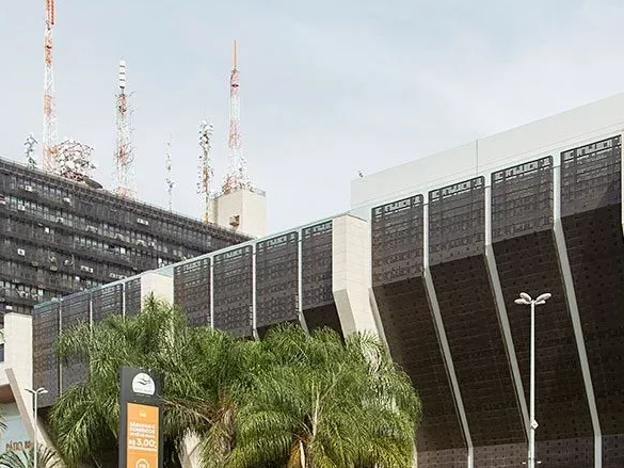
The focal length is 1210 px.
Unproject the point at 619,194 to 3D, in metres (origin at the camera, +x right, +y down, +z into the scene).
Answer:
(14.71, -1.90, 57.56)

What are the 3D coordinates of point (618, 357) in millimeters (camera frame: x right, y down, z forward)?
(15410, 6217, 60155)

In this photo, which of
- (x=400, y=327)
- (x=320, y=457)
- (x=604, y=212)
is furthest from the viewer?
(x=400, y=327)

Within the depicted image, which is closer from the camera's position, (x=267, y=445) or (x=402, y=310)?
(x=267, y=445)

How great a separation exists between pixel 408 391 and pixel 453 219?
16595 millimetres

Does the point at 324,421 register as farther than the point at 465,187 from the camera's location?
No

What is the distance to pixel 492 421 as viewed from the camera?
66810 millimetres

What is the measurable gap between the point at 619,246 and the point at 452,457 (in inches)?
703

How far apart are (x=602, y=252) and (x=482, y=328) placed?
8712 mm

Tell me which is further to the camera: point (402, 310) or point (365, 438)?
point (402, 310)

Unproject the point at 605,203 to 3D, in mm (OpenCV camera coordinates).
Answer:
(14119, -1497, 57882)

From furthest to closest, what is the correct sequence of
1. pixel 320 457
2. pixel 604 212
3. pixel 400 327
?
1. pixel 400 327
2. pixel 604 212
3. pixel 320 457

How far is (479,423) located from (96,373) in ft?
74.4

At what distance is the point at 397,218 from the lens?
224 ft

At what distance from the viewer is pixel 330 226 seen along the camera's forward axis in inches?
2787

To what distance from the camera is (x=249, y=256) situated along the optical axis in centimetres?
7766

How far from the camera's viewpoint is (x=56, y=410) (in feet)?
198

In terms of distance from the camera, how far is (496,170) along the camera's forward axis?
64.8 meters

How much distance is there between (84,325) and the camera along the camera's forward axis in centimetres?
6277

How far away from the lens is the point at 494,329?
6440 cm

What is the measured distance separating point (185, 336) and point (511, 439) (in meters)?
21.3

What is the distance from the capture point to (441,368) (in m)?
68.0

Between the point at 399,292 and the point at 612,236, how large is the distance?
45.9ft
